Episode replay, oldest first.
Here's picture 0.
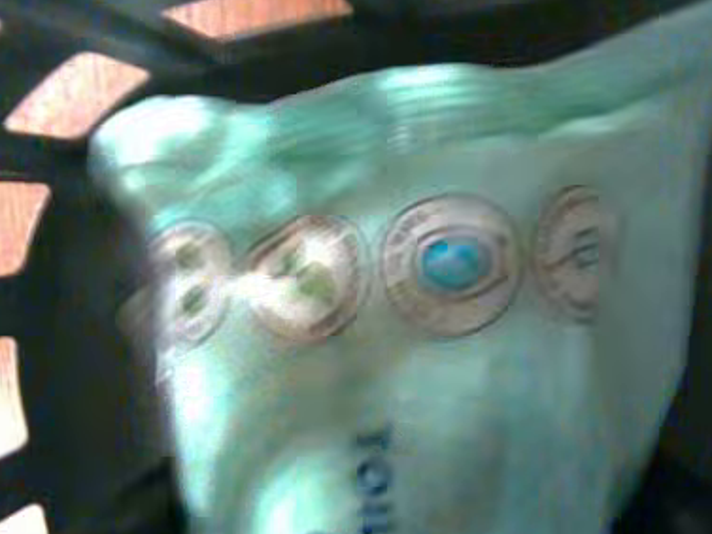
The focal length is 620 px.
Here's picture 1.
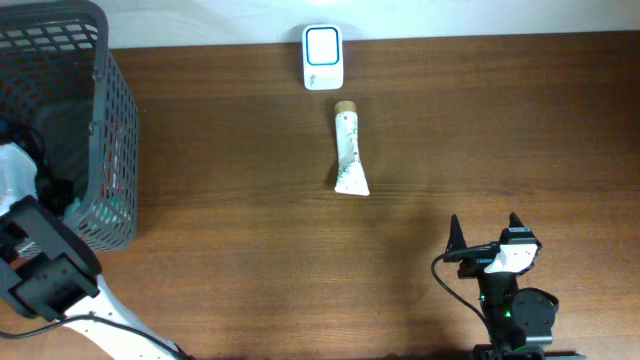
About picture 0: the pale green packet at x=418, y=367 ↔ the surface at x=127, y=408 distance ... 7 centimeters
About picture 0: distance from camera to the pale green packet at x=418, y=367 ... 7 centimeters
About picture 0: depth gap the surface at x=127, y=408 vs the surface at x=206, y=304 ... 4 centimeters
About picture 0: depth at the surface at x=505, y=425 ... 7 centimeters
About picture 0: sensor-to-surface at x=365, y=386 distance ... 7 centimeters
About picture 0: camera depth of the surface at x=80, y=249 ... 11 centimeters
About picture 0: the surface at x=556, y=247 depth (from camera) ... 7 centimeters
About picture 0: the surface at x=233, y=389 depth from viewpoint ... 8 centimeters
